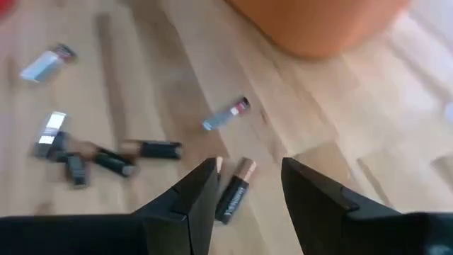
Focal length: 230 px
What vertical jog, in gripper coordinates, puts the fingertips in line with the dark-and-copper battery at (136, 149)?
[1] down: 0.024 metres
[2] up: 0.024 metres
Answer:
[1]
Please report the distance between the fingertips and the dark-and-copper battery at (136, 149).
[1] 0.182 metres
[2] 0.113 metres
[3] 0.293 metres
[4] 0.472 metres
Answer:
[2]
